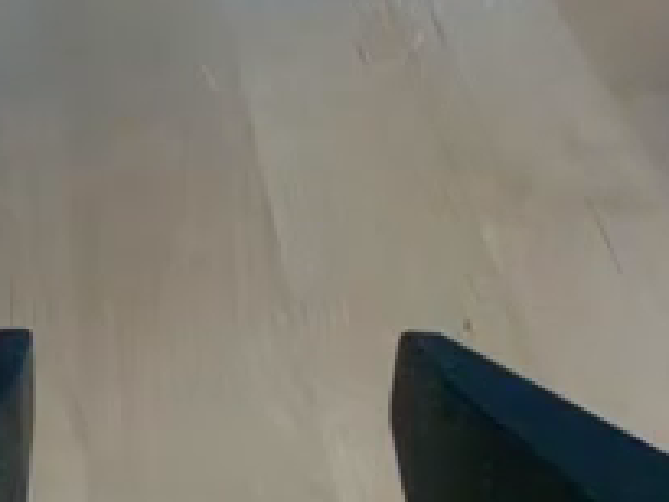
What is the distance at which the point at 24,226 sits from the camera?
23.9 cm

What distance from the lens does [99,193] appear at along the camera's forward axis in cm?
24.9

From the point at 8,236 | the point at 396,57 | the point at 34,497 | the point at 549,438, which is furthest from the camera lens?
the point at 396,57

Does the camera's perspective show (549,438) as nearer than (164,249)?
Yes

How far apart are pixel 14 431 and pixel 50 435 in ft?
0.389

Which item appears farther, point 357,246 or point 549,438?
point 357,246

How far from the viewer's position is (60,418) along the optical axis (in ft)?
0.678

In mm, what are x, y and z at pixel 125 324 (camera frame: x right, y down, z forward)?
(-45, 16, 224)

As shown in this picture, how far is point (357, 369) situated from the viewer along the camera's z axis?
224 millimetres

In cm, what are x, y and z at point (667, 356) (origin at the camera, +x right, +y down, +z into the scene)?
(6.6, 2.1, 23.5)

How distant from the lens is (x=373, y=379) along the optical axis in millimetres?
223

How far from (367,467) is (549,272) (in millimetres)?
67

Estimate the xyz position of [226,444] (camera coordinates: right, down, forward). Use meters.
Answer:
(-0.022, 0.038, 0.208)

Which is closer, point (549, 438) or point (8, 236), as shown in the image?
point (549, 438)

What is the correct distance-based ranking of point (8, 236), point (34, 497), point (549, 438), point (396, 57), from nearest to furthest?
point (549, 438) < point (34, 497) < point (8, 236) < point (396, 57)

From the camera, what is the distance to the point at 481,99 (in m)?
0.286

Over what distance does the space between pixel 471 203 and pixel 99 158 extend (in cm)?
9.0

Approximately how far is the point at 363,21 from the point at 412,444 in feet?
0.710

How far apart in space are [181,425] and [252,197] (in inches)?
2.57

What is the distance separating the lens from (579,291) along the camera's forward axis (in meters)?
0.245

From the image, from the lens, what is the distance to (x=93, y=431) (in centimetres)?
20.6

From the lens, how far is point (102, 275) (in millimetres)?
232

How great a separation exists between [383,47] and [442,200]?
5.8 cm
